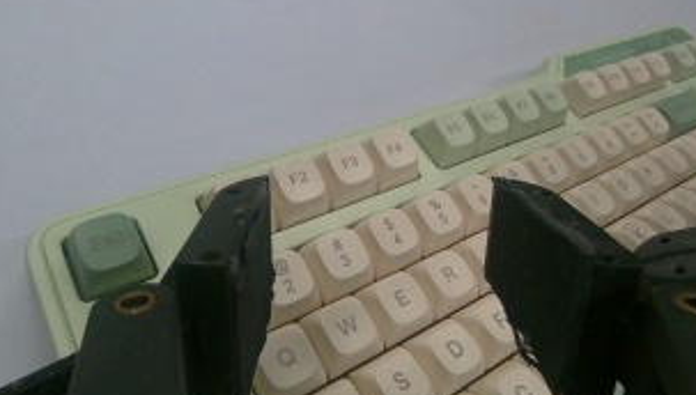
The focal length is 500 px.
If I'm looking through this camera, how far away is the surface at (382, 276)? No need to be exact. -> 15 centimetres
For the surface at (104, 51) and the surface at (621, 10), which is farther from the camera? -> the surface at (621, 10)
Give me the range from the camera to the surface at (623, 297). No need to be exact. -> 7 centimetres
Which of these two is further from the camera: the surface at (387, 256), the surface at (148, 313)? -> the surface at (387, 256)
